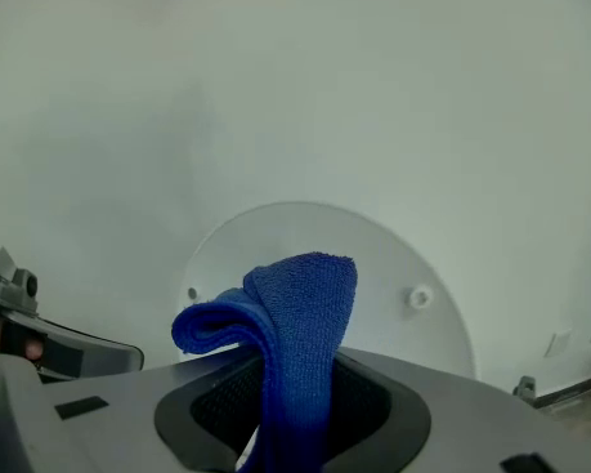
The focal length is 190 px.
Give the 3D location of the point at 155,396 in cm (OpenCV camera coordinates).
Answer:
(-4.4, 4.8, 4.1)

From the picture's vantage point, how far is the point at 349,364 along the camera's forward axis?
7.3 cm

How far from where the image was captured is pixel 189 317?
3.70 inches

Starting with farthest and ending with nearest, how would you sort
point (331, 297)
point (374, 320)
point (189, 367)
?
1. point (374, 320)
2. point (331, 297)
3. point (189, 367)

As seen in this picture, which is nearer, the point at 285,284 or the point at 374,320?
the point at 285,284

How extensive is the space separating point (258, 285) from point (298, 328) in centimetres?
3.1

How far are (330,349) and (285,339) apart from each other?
2.2 cm

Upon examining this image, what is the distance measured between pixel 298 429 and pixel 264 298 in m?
0.07

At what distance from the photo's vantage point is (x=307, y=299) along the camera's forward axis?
9.3 cm

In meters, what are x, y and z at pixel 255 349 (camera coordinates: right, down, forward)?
(-0.020, 0.056, 0.086)

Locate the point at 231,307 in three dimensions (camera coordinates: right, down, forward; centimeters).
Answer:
(-3.2, 3.5, 9.1)

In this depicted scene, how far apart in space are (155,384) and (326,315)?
3.07 inches

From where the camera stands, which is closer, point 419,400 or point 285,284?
point 419,400

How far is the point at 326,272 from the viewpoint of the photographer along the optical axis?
0.324 ft

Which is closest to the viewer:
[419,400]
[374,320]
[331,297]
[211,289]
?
[419,400]

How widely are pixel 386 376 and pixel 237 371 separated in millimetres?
59

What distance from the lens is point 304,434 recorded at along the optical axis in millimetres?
67

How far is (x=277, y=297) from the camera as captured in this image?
3.76 inches

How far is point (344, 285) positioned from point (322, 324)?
0.02 m

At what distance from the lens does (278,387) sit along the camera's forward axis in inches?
2.94

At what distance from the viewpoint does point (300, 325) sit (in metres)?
0.09

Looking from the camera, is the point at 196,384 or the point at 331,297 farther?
the point at 331,297

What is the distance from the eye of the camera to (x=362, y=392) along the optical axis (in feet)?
0.20
